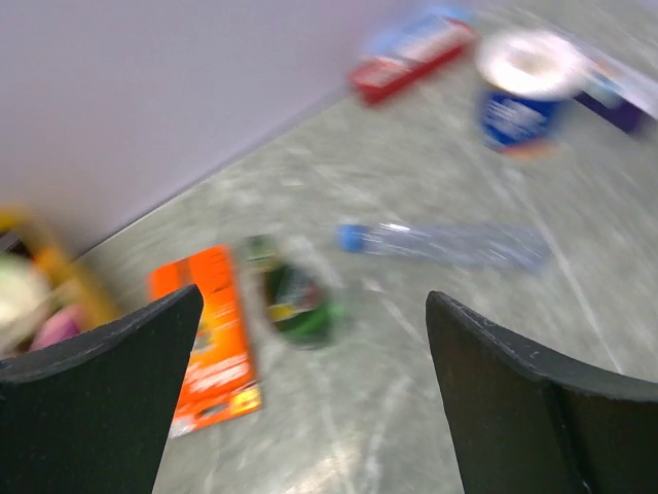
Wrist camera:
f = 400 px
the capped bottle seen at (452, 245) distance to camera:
19.0 inches
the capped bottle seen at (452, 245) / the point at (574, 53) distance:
10.1 inches
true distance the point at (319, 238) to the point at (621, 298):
13.5 inches
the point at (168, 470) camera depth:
16.5 inches
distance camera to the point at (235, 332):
17.9 inches
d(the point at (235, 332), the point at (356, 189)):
9.6 inches
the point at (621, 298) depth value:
16.5 inches
